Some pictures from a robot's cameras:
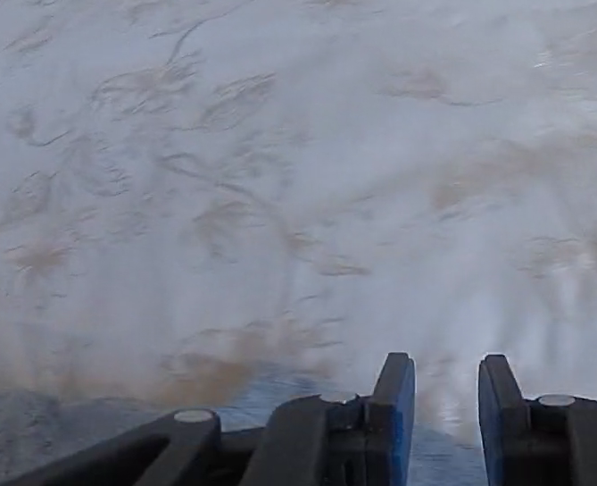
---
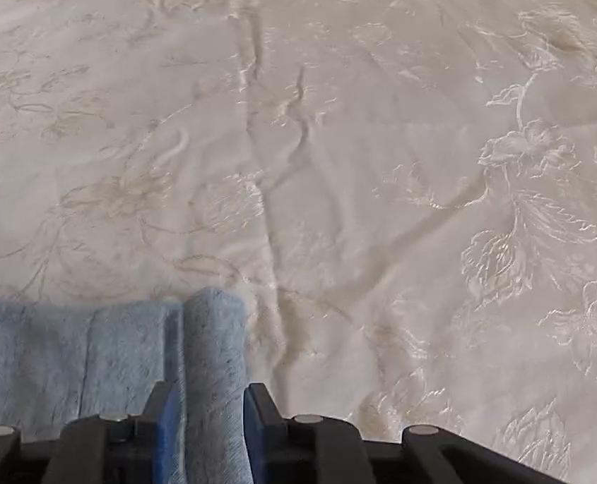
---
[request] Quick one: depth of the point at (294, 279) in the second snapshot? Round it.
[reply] 0.34 metres.
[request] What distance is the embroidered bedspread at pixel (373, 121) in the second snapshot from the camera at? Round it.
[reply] Roughly 0.45 metres.
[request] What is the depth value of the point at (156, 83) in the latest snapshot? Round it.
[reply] Approximately 0.52 metres.
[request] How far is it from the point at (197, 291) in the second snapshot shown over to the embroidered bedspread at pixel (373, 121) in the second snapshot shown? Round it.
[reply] About 0.24 metres.
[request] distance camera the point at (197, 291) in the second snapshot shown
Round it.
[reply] Looks like 0.30 metres.
